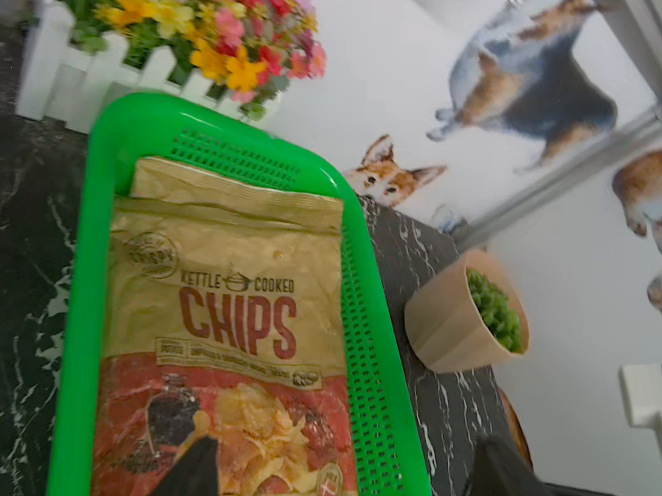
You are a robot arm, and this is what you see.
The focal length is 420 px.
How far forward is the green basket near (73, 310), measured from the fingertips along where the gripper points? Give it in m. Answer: ~0.127 meters.
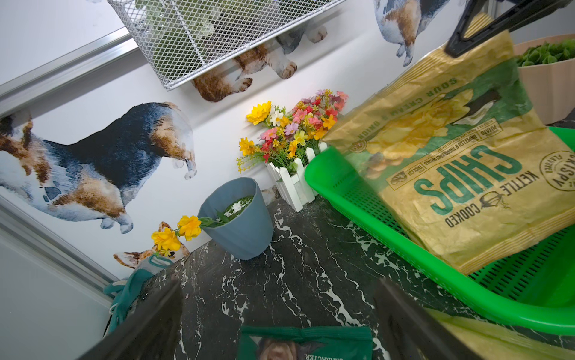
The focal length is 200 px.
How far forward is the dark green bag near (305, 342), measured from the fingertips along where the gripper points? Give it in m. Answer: ~0.083 meters.
